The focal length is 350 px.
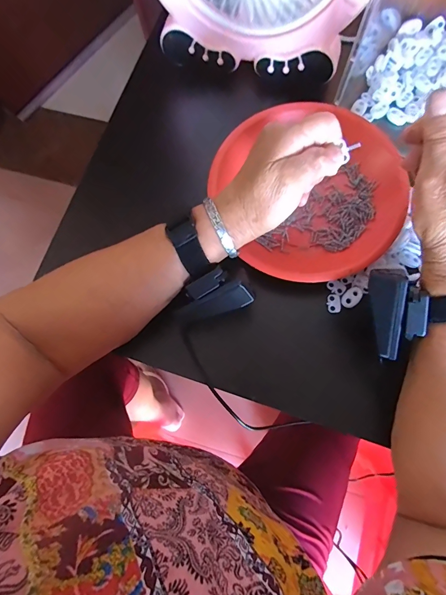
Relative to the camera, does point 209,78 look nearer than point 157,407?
Yes

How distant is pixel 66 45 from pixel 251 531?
6.033 ft

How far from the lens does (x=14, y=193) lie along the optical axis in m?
1.401

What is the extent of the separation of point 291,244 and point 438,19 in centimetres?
30.0

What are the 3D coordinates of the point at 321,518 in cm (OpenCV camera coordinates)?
(14.2, 31.9, 48.7)

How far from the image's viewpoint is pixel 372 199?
36.6 cm

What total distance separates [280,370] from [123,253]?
217 mm

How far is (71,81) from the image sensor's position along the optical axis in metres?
1.411

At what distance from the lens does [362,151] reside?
0.375 meters

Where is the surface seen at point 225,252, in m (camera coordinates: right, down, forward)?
(0.002, -0.038, 0.295)

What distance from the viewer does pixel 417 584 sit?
203mm

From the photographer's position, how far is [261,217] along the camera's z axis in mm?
271

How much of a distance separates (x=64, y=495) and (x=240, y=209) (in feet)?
0.768

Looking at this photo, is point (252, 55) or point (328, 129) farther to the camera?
point (252, 55)

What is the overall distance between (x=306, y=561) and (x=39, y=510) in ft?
0.692

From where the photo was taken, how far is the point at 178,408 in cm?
102.5

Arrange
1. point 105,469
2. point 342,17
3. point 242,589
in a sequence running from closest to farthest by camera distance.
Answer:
1. point 242,589
2. point 105,469
3. point 342,17

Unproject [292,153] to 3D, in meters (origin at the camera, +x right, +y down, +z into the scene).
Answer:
(0.052, -0.106, 0.260)

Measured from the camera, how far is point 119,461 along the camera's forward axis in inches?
10.72

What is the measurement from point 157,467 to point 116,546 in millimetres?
79

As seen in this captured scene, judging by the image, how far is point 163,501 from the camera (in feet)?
0.825

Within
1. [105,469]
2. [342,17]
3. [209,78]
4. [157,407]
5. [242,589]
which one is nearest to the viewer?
[242,589]

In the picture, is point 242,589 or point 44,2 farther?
point 44,2
